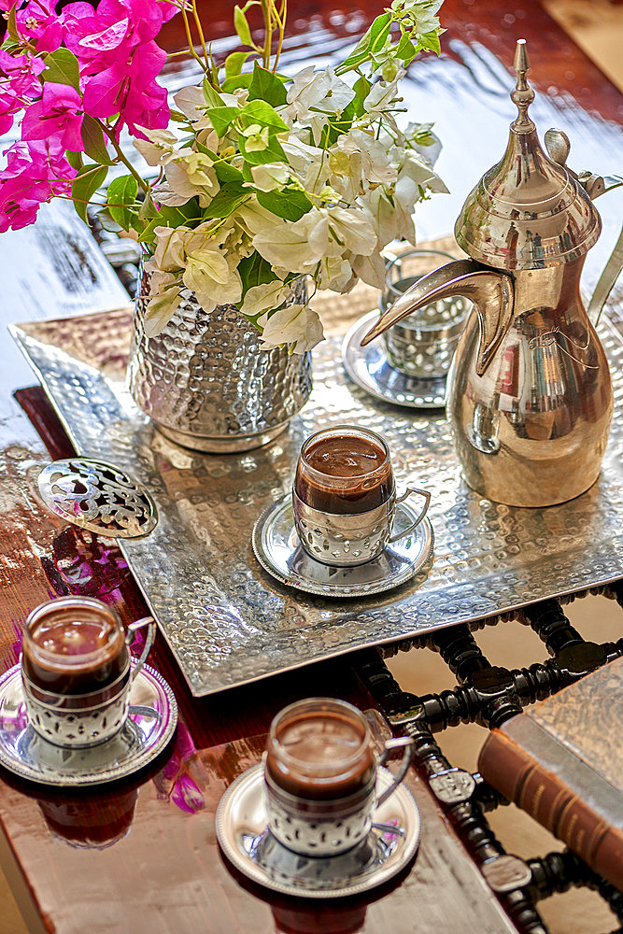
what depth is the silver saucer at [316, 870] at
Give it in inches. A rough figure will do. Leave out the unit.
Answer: 33
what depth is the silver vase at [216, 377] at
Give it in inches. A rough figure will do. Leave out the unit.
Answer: 43
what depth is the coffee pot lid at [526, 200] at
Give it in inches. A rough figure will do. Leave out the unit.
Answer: 39
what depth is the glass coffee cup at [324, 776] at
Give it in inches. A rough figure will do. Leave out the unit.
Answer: 32
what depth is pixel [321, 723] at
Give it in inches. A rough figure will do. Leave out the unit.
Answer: 33
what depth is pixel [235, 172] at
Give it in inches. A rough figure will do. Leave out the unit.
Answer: 39
